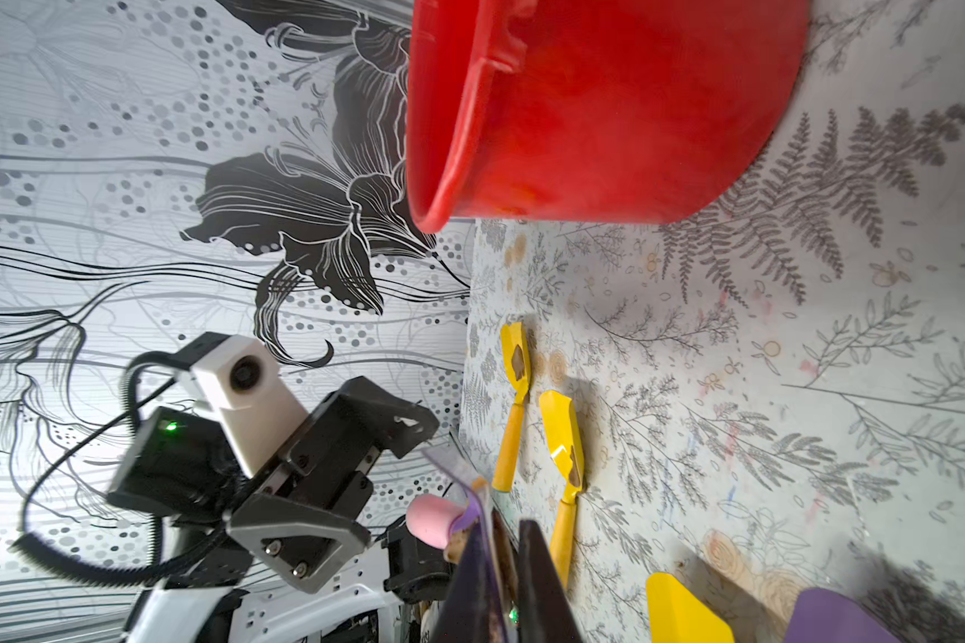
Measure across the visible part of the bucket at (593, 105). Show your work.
Physical size ≈ 24.3 cm
Opposite edges: (406, 112), (782, 112)
Apparent size = 782 - 406 = 376 px
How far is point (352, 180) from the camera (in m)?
0.682
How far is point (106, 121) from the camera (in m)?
0.547
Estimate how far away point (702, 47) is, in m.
0.165
